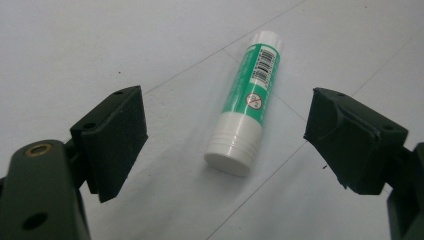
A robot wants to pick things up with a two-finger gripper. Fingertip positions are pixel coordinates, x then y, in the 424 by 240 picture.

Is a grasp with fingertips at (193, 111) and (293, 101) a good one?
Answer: Yes

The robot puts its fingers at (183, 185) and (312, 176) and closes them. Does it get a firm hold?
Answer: No

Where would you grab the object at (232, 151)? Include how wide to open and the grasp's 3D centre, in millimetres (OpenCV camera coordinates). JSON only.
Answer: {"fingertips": [[213, 90], [281, 113]], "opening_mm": 47, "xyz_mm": [23, -12, 141]}

